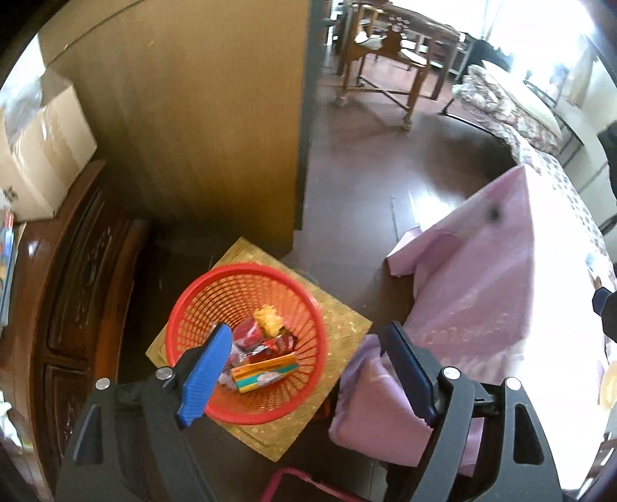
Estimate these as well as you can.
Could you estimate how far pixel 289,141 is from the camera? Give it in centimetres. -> That's 37.4 centimetres.
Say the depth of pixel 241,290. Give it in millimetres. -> About 358 millimetres from the camera.
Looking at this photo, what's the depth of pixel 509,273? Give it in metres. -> Roughly 0.208 metres from the viewpoint.
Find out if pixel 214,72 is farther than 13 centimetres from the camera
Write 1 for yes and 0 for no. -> 1
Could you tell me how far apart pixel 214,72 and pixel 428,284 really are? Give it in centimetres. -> About 66.1 centimetres, straight-line.
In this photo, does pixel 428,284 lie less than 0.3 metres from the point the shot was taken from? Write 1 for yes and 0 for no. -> 0
